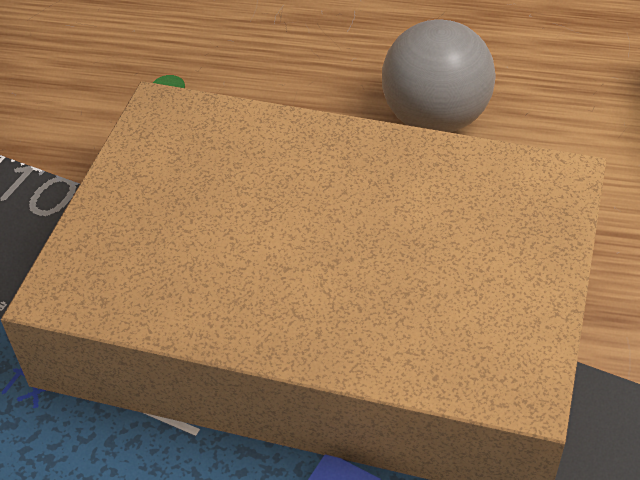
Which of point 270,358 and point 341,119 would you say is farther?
point 341,119

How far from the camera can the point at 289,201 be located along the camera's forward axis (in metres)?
0.45

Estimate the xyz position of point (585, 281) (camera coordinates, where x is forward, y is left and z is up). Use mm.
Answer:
(417, -104, -16)

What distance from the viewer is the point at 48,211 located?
517 millimetres

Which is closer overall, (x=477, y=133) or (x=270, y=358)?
(x=270, y=358)

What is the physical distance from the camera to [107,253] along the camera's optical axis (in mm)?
434

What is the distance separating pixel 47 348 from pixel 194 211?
0.271ft

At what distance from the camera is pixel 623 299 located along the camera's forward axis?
0.47 m

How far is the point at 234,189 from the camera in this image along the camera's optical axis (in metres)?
0.46

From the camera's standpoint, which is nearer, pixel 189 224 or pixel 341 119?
pixel 189 224

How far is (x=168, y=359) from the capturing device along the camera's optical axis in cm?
40.2

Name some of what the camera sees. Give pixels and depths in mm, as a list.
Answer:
- box (321, 284): 420 mm

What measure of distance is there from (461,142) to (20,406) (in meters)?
0.22

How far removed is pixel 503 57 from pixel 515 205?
0.17 meters

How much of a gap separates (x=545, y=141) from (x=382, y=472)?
207mm

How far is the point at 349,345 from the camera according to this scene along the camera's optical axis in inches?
15.76

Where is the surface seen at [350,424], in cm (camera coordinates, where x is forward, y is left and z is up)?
(40.1, -1.2, -7.0)

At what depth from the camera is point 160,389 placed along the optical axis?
42.1 centimetres
